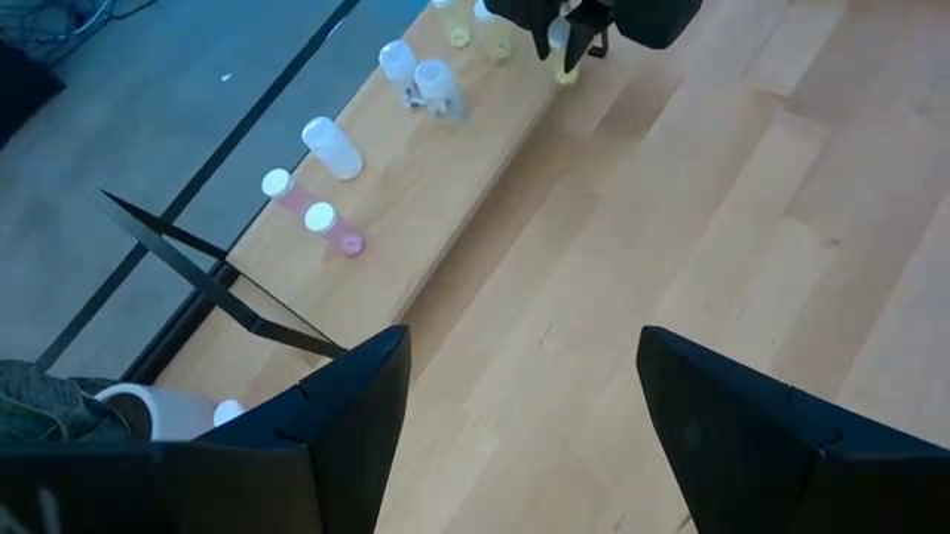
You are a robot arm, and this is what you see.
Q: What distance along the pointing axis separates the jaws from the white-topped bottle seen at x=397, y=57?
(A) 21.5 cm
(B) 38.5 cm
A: (B)
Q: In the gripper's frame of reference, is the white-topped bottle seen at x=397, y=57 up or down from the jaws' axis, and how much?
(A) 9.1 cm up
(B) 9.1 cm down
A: (A)
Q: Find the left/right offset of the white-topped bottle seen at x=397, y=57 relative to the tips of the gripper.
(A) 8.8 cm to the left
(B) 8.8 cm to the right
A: (A)
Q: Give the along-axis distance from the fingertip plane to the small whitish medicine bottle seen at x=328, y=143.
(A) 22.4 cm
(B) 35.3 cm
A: (B)
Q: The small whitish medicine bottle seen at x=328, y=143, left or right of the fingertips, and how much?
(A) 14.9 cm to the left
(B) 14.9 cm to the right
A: (A)
